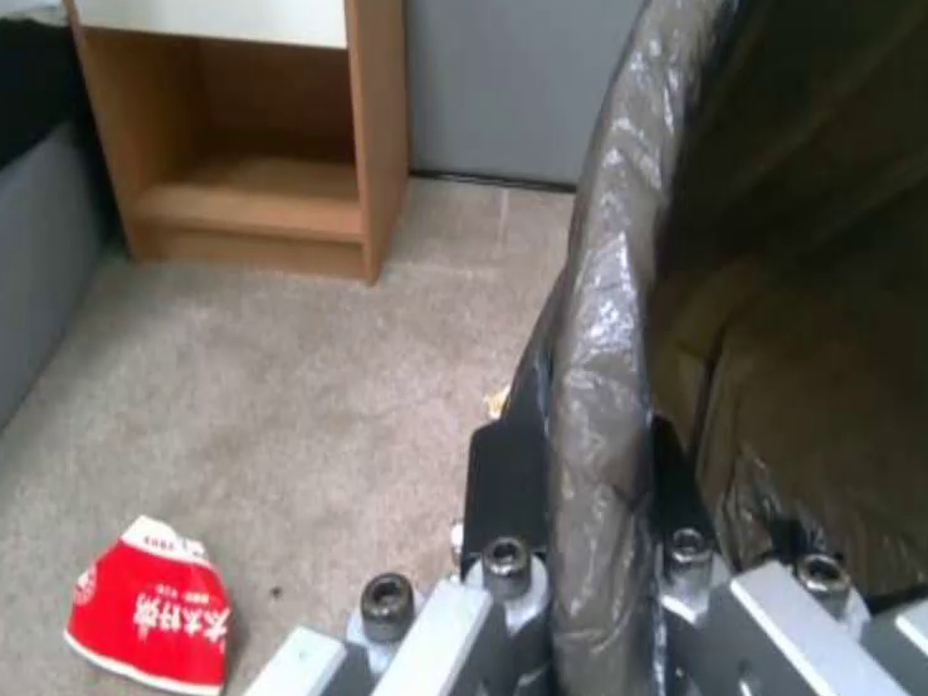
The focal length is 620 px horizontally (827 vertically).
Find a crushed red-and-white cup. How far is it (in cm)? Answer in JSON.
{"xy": [147, 622], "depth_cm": 56.1}
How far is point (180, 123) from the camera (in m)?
1.082
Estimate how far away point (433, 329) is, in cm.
92.5
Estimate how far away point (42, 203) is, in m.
0.802
